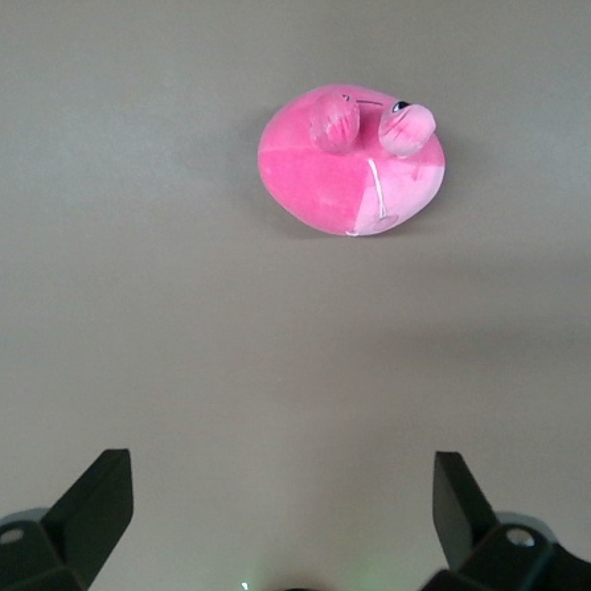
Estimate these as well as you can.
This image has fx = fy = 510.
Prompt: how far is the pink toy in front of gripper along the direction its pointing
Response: Roughly 319 mm.

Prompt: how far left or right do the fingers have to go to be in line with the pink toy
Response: It comes to 43 mm to the right.

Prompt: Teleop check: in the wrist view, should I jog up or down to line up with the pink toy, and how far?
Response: Moving 152 mm up aligns it.

